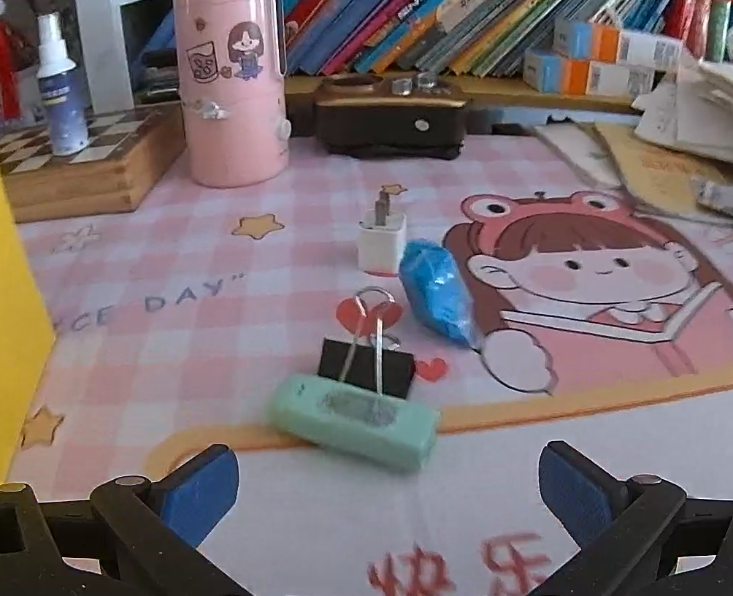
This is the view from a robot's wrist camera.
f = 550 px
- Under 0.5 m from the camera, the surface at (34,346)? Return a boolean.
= True
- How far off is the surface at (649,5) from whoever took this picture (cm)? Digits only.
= 52.8
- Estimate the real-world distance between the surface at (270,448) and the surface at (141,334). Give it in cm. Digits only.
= 11.1
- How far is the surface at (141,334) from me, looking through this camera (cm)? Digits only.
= 27.8
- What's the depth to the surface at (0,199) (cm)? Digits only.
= 21.7
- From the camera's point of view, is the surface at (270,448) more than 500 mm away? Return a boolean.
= False
